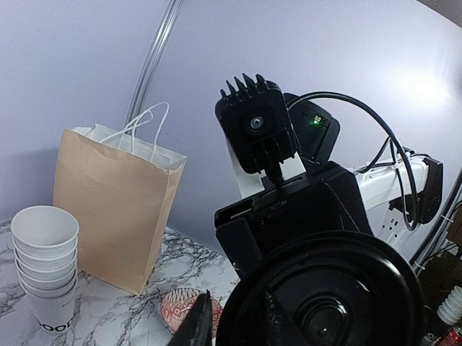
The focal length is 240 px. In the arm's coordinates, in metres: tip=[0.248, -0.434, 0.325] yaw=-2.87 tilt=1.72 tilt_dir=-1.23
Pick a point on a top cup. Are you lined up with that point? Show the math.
Top cup: at (45, 230)
Going straight down, the gripper lands at: (238, 304)
Offset right in the picture ≈ -0.212 m
Offset up in the picture ≈ 0.143 m
Picture right, in the arm's axes = (cos(yaw), sin(yaw)) = (cos(-2.87), sin(-2.87)) = (-0.963, -0.268)
Picture up, in the arm's axes = (-sin(yaw), cos(yaw)) = (0.268, -0.963)
Move = offset right × picture right + offset up × picture up = -0.212 × (-0.963, -0.268) + 0.143 × (0.268, -0.963) = (0.242, -0.081) m
New position = tip + move = (0.248, -0.434) + (0.242, -0.081) = (0.490, -0.515) m
Distance to move = √(0.242² + (-0.081)²) = 0.255 m
Lined up (within 0.02 m)? 0.255 ≥ 0.02, so no
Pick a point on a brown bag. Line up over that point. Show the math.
Brown bag: at (119, 192)
Going straight down, the gripper lands at: (238, 304)
Offset right in the picture ≈ -0.159 m
Offset up in the picture ≈ 0.260 m
Picture right, in the arm's axes = (cos(yaw), sin(yaw)) = (cos(-2.87), sin(-2.87)) = (-0.963, -0.268)
Picture up, in the arm's axes = (-sin(yaw), cos(yaw)) = (0.268, -0.963)
Move = offset right × picture right + offset up × picture up = -0.159 × (-0.963, -0.268) + 0.260 × (0.268, -0.963) = (0.223, -0.208) m
New position = tip + move = (0.248, -0.434) + (0.223, -0.208) = (0.471, -0.642) m
Distance to move = √(0.223² + (-0.208)²) = 0.305 m
Lined up before moving (within 0.02 m)? 0.305 ≥ 0.02, so no
